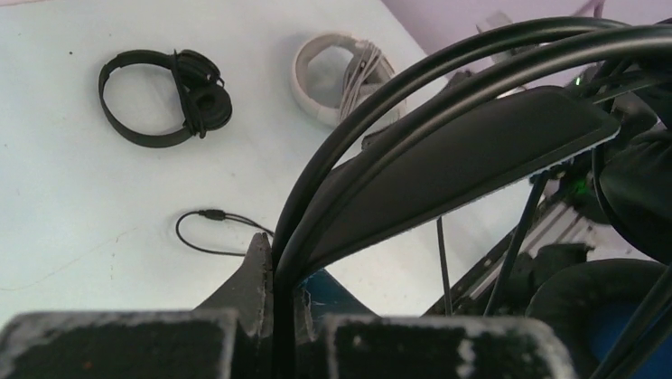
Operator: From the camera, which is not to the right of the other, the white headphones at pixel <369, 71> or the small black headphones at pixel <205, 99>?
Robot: the small black headphones
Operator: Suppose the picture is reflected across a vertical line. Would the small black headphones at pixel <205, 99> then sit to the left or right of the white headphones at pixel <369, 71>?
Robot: right
